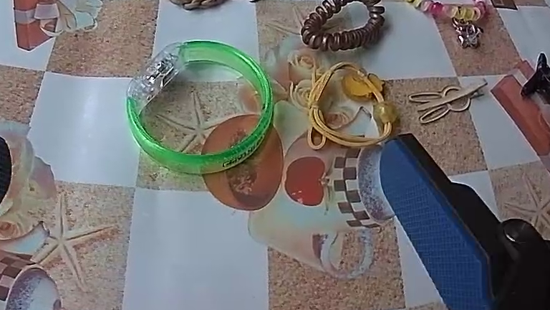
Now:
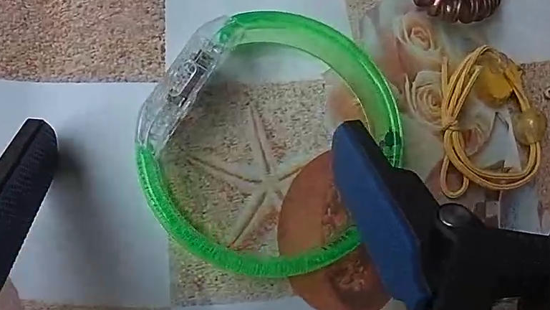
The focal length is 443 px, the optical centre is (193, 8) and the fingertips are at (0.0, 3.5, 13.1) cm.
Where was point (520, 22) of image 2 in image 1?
[396, 54]
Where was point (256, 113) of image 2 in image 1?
[196, 96]
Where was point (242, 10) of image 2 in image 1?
[190, 40]
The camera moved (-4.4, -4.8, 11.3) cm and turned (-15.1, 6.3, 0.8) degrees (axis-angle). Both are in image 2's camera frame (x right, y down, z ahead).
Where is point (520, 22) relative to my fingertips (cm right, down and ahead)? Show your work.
In image 1: (396, 54)
Lens distortion: too large to triangulate
Depth by eye ≈ 15.3 cm
Right of the camera ≈ 14.2 cm
Down from the camera ≈ 0.6 cm
Offset = (right, down, depth) − fingertips = (14.2, 0.6, 15.3) − (0.0, 3.5, 13.1) = (14.2, -2.9, 2.2) cm
Between the fingers? no
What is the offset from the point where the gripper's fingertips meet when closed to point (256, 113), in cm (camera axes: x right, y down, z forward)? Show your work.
In image 1: (196, 96)
Lens distortion: small
Corrected for the turn = (196, 96) rotated by (15.1, -6.3, -0.8) degrees = (148, -22)
Parallax in y = -22 − 113 = -135 px
Pixels from centre = -22 − 8 = -30 px
Depth = (focal length × move down − pixels from centre × move ahead) ÷ parallax = (443 × (-4.8) − (-30) × 11.3) ÷ (-135) = (-2126.4 − (-339)) ÷ (-135) = -1787.4 ÷ (-135) = 13.2 cm
Right of the camera = (x − centre x) × depth ÷ focal length = (256 − 193) × 13.2 ÷ 443 = 1.9 cm
Down from the camera = (y − centre y) × depth ÷ focal length = (113 − 8) × 13.2 ÷ 443 = 3.1 cm
Offset = (right, down, depth) − fingertips = (1.9, 3.1, 13.2) − (0.0, 3.5, 13.1) = (1.9, -0.4, 0.1) cm
Between the fingers? yes
